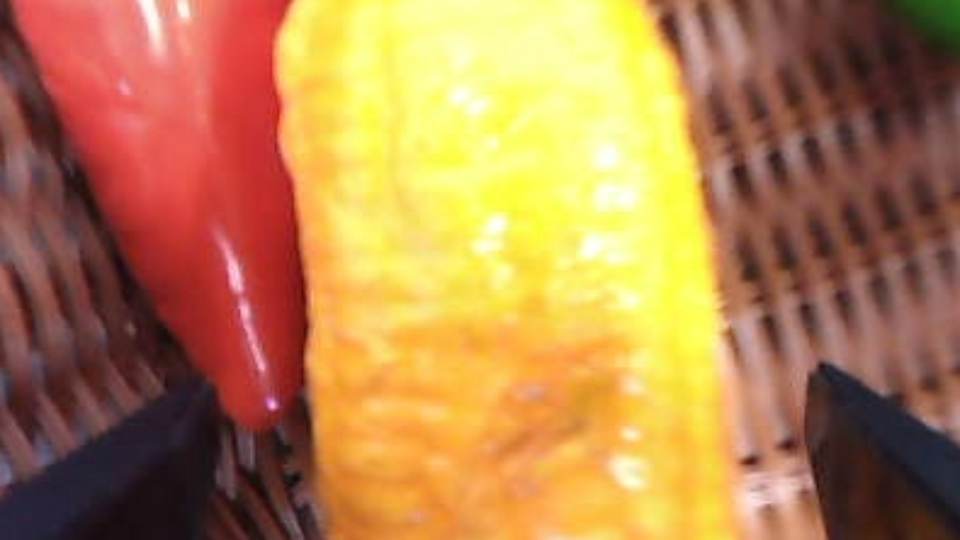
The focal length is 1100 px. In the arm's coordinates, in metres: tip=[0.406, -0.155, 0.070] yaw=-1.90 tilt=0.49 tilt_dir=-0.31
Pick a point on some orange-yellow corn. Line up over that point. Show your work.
Orange-yellow corn: at (501, 356)
Going straight down, the gripper lands at: (525, 400)
Offset right in the image ≈ -0.003 m
Offset up in the image ≈ 0.005 m
Image right, in the arm's axes = (cos(yaw), sin(yaw)) = (cos(-1.90), sin(-1.90)) = (-0.323, -0.946)
Image up, in the arm's axes = (-sin(yaw), cos(yaw)) = (0.946, -0.323)
Move = offset right × image right + offset up × image up = -0.003 × (-0.323, -0.946) + 0.005 × (0.946, -0.323) = (0.006, 0.001) m
Target = tip + move = (0.406, -0.155) + (0.006, 0.001) = (0.412, -0.154) m
Length of the move = √(0.006² + 0.001²) = 0.006 m
Already lined up (within 0.02 m)? 0.006 < 0.02, so yes
